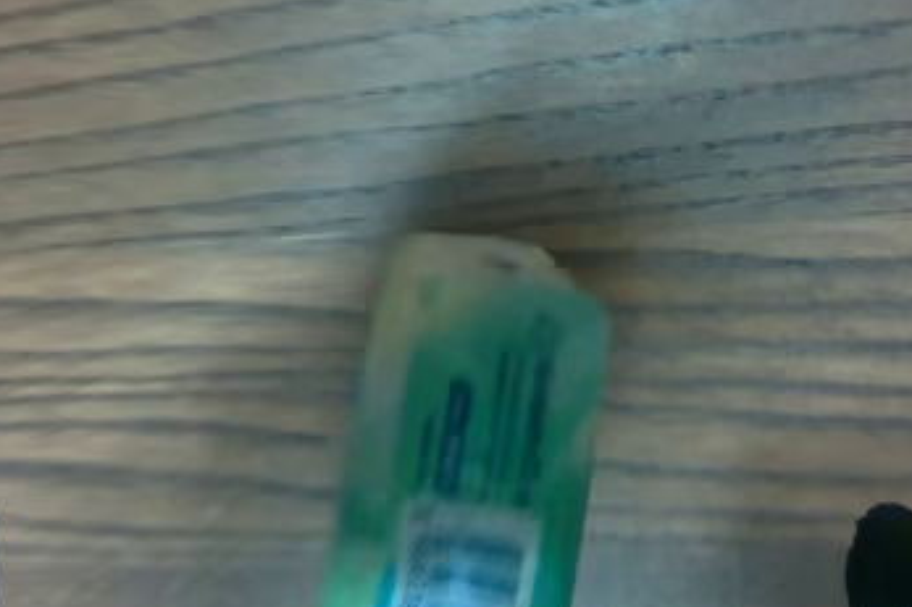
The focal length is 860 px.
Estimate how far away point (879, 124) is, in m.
0.14
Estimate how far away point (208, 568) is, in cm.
15.3
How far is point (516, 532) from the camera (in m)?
0.10
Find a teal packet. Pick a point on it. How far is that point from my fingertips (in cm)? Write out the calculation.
Where the fingertips would meet: at (439, 545), depth ~ 9.5 cm
Teal packet: at (445, 600), depth ~ 9.7 cm
Ahead = object depth - fingertip depth = 9.7 - 9.5 = 0.2 cm
Right of the fingertips ~ 0.1 cm
Down from the fingertips ~ 0.7 cm
Total distance = sqrt(ahead**2 + right**2 + down**2) = sqrt(0.2**2 + 0.1**2 + 0.7**2) = 0.7 cm
